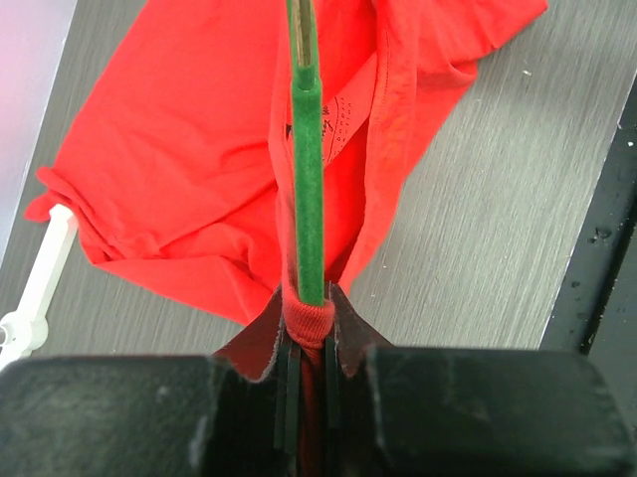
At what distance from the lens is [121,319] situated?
0.51 meters

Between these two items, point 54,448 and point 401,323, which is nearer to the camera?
point 54,448

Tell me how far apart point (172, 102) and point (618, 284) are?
543 mm

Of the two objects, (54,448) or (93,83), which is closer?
(54,448)

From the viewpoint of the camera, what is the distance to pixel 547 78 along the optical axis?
39.9cm

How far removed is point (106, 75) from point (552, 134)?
1.836 feet

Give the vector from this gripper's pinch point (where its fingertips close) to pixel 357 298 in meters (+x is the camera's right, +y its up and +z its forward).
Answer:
(0.046, -0.047, 0.289)

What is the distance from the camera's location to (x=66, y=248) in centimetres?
53.3

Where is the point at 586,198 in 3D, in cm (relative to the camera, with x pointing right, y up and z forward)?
(26.8, 4.3, 38.7)

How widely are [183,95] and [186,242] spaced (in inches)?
7.45

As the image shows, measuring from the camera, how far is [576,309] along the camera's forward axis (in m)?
0.40

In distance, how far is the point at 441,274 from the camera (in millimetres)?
418

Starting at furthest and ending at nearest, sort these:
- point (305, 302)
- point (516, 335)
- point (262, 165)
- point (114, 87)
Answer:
point (114, 87) > point (262, 165) > point (516, 335) > point (305, 302)

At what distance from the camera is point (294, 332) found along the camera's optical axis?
0.09 metres

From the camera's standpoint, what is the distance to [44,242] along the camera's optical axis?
52.5 cm

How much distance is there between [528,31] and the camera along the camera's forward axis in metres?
0.41

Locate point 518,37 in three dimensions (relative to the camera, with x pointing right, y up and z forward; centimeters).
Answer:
(20.9, 21.4, 40.7)

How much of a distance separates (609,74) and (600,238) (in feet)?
0.54

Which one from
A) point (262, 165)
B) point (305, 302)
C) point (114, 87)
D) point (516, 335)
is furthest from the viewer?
point (114, 87)

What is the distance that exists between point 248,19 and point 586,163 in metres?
0.42

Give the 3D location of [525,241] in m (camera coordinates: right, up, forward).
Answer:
(0.212, -0.001, 0.399)

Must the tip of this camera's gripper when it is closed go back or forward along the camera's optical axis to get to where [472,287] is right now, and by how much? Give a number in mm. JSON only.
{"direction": "forward", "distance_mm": 261}

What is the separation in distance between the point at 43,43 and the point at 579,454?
0.70 metres

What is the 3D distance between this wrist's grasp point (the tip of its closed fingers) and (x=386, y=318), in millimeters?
299

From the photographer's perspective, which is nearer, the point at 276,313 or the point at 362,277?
the point at 276,313

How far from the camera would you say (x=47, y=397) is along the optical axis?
31 mm

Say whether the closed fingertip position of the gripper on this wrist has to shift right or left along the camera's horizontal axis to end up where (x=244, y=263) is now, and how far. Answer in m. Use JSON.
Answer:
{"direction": "left", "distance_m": 0.084}
